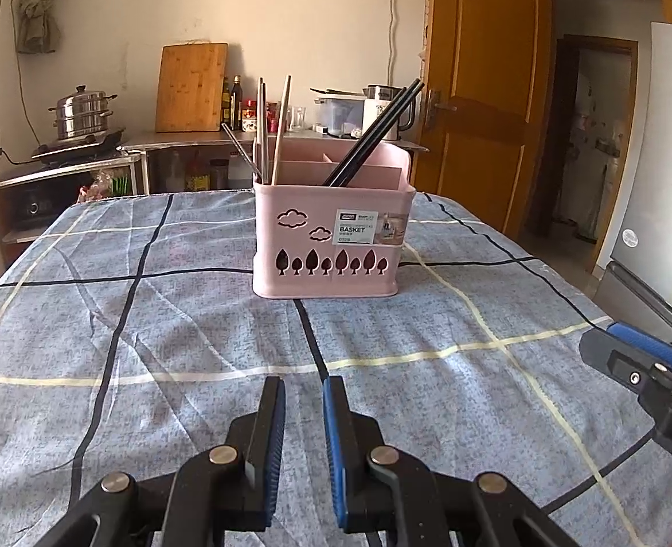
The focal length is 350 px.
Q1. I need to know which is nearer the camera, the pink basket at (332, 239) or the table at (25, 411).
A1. The table.

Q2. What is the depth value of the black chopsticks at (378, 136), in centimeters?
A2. 28.7 centimeters.

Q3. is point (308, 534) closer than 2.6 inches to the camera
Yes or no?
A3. No.

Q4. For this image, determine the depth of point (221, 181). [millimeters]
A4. 1536 millimeters.

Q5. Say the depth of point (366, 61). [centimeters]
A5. 155.5 centimeters.

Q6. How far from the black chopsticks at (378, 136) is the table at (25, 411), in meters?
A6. 0.357 meters.

